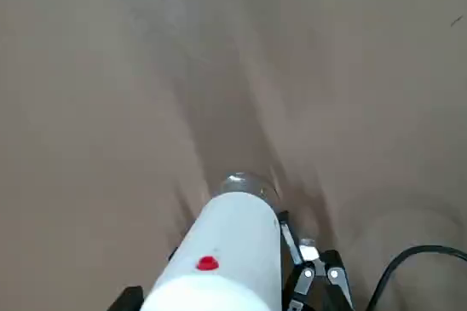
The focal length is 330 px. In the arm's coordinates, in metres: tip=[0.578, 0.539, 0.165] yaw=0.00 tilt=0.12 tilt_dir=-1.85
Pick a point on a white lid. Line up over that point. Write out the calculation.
White lid: at (227, 283)
Spot straight below the gripper: (236, 289)
Offset right in the image ≈ 0.000 m
Offset up in the image ≈ 0.022 m
Image right, in the arm's axes = (cos(yaw), sin(yaw)) = (cos(0.00), sin(0.00)) = (1.000, 0.000)
Image up, in the arm's axes = (-sin(yaw), cos(yaw)) = (0.000, 1.000)
Move = offset right × image right + offset up × image up = 0.000 × (1.000, 0.000) + 0.022 × (0.000, 1.000) = (0.000, 0.022) m
Target = tip + move = (0.578, 0.539) + (0.000, 0.022) = (0.578, 0.561) m
Length of the move = √(0.000² + 0.022²) = 0.022 m
Lined up to begin with (within 0.02 m)? 0.022 ≥ 0.02, so no
